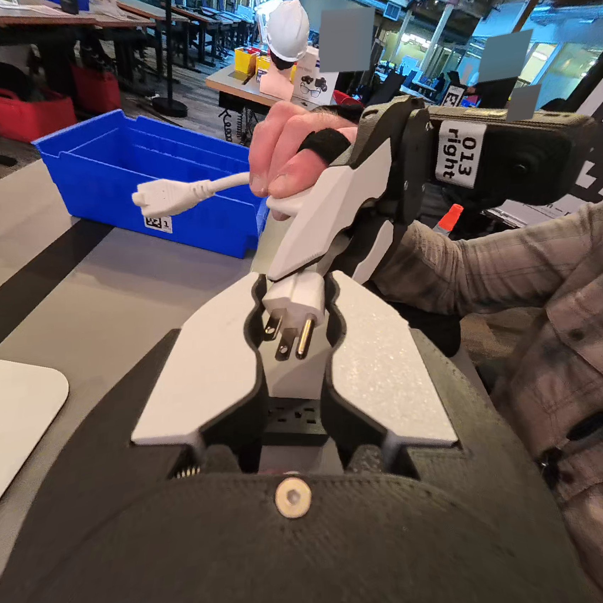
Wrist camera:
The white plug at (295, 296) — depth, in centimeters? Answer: Maybe 12cm.
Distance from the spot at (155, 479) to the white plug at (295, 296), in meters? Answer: Looks like 0.08m.
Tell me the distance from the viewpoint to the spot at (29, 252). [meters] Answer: The depth is 0.35m.
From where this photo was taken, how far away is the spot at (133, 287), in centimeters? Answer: It's 36cm away.
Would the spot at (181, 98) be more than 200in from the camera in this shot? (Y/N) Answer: N.
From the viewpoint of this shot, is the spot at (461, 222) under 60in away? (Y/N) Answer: N.
